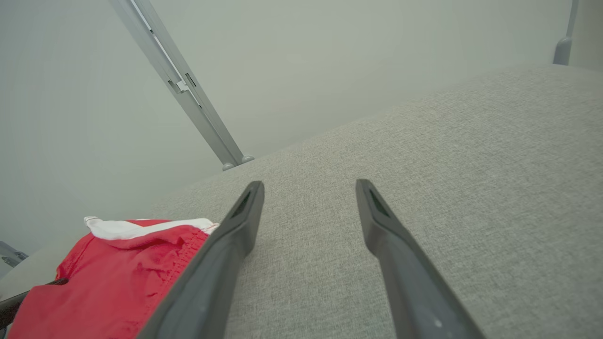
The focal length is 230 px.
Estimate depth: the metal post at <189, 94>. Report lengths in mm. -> 588 mm.
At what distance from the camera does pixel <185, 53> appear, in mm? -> 535 mm.
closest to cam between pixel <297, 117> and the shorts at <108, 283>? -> The shorts at <108, 283>.
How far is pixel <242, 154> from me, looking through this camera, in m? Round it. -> 0.69 m.
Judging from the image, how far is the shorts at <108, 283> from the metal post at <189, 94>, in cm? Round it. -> 48 cm.
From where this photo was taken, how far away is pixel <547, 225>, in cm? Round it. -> 14 cm.
